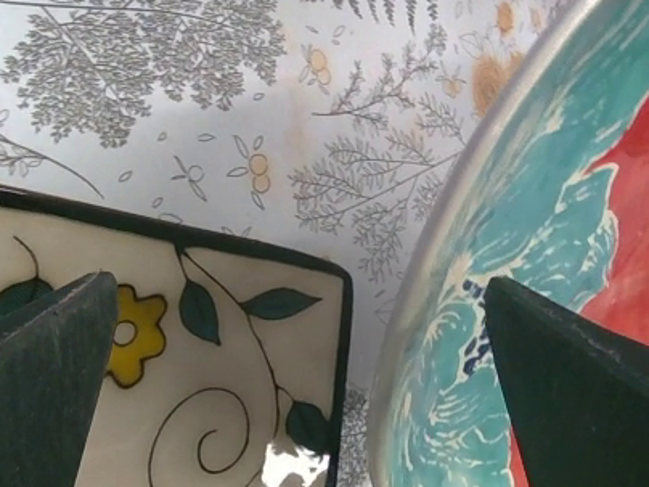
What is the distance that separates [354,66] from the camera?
0.994 ft

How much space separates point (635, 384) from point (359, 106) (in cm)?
23.8

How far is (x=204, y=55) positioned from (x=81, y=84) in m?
0.05

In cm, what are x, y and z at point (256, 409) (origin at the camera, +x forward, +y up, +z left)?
(25.0, -6.5, 2.7)

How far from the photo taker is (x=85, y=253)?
19.4 cm

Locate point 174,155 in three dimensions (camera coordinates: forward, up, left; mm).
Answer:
(233, 33, 56)

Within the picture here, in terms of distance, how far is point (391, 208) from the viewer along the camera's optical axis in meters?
0.32

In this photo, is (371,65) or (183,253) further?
(371,65)

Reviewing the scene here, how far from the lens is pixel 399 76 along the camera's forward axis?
1.077ft

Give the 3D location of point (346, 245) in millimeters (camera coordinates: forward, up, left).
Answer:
(301, -1, -10)

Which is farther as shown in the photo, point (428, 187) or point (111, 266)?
point (428, 187)

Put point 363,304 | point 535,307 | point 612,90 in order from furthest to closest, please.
point 363,304 > point 612,90 > point 535,307

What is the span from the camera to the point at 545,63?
0.12 metres

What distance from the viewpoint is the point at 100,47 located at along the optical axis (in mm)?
210

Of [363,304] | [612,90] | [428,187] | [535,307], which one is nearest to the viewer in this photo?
[535,307]

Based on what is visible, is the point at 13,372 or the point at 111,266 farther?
the point at 111,266

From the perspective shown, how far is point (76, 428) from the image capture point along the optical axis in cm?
12.5

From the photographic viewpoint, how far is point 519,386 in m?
0.13

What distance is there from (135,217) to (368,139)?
0.474ft

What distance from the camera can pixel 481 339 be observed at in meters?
0.20

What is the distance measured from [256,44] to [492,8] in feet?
0.66

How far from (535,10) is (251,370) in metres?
0.34

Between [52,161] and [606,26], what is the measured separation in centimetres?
16.5
